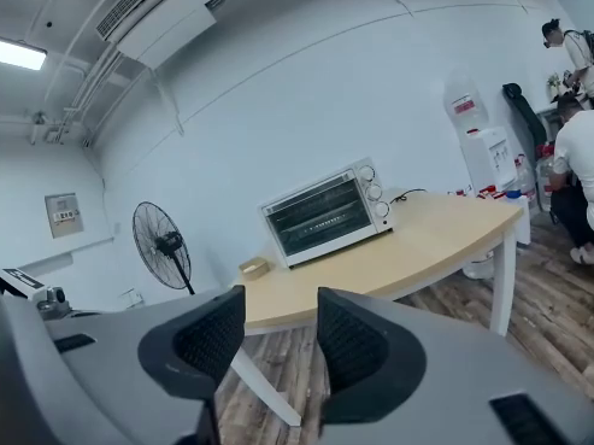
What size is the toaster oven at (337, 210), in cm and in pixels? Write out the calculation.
True size ~ 39.8 cm
Opposite edges: (273, 238), (380, 192)
Apparent size = sqrt((380 - 273)**2 + (238 - 192)**2) = 116 px
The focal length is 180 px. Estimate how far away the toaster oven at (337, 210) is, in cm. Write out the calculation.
Depth = focal length * true size / apparent size = 180 * 39.8 / 116 = 61.8 cm
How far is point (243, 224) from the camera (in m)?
1.649
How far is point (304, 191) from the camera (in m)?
0.594
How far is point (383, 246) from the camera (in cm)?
49.7
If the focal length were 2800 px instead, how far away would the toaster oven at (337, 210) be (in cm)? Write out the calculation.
Depth = focal length * true size / apparent size = 2800 * 39.8 / 116 = 960.7 cm
